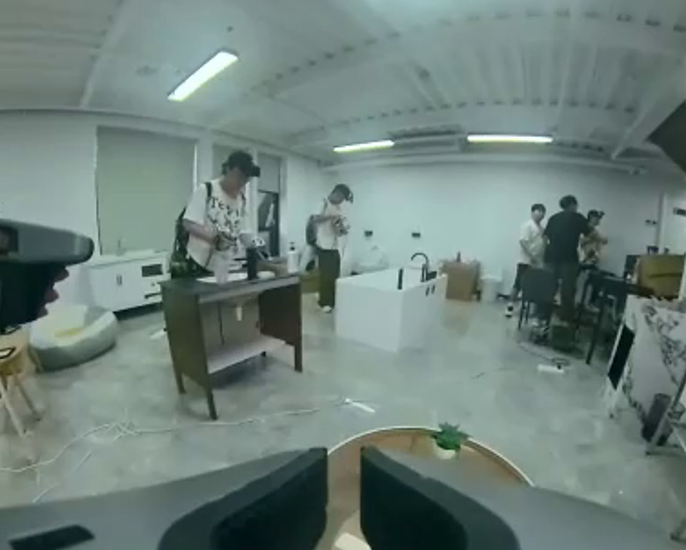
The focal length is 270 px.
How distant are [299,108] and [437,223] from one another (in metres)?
2.972

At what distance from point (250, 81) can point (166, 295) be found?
2.775 m

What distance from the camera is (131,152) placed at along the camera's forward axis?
3047 millimetres

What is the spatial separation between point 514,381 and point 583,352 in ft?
4.180

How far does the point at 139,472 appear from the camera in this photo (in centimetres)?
86.0

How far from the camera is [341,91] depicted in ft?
10.574

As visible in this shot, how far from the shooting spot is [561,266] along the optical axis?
8.895ft

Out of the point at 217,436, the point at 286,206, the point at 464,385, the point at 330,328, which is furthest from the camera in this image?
the point at 286,206

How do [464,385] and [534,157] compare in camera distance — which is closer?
[464,385]

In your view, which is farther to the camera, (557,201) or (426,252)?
(426,252)

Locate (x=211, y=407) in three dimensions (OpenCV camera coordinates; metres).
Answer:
(-0.719, 0.699, 1.289)

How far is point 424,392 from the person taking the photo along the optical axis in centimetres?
163.9

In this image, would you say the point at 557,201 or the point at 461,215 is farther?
the point at 461,215

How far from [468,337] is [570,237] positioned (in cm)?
170.1

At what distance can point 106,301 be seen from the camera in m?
2.626

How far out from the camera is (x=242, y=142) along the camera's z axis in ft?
14.211

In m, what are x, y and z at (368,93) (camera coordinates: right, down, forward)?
(0.318, -2.322, 3.252)

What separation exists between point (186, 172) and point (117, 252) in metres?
1.546

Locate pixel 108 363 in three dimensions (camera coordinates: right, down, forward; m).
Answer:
(-1.974, 0.671, 1.793)

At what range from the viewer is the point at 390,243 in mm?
5415

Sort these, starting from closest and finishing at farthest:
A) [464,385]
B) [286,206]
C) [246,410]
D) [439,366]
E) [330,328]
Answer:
1. [246,410]
2. [464,385]
3. [439,366]
4. [330,328]
5. [286,206]

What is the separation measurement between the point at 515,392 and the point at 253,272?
6.164 ft

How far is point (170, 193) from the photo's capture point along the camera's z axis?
358.8cm
